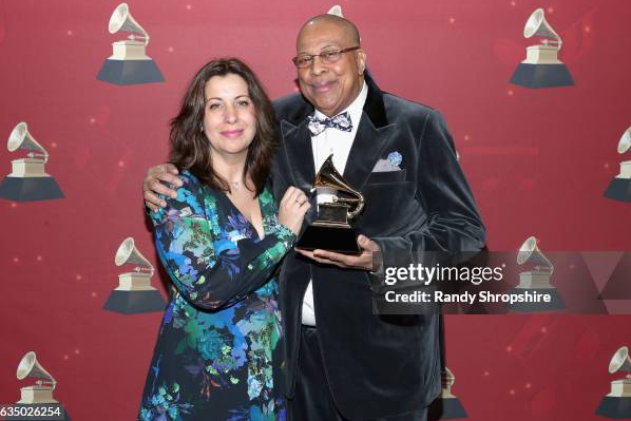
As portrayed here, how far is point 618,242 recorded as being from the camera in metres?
3.50

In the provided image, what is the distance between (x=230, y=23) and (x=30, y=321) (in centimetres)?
164

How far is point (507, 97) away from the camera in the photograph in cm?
340

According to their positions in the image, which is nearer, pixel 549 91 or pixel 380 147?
pixel 380 147

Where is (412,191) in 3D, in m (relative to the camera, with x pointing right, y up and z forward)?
(0.33, 0.06, 2.51)

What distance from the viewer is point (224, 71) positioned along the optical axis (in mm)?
2340

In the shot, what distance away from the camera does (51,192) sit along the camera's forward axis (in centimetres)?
338

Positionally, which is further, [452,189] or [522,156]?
[522,156]

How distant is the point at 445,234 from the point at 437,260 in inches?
4.2

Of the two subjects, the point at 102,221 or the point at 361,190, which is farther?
the point at 102,221

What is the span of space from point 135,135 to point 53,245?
2.08 feet

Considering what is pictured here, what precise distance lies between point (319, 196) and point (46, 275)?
1.67 metres

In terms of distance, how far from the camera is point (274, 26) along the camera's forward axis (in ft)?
10.9

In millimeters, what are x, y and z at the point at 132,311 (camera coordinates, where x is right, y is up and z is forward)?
(-847, -469, 3430)

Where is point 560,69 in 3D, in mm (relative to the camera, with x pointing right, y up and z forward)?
(1126, 649, 3406)

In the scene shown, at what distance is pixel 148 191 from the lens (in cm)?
226

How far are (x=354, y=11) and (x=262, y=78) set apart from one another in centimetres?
51

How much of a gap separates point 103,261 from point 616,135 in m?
2.45

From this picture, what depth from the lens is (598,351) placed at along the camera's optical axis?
3548 millimetres

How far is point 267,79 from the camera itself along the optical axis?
3.35 m

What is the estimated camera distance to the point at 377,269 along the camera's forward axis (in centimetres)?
239
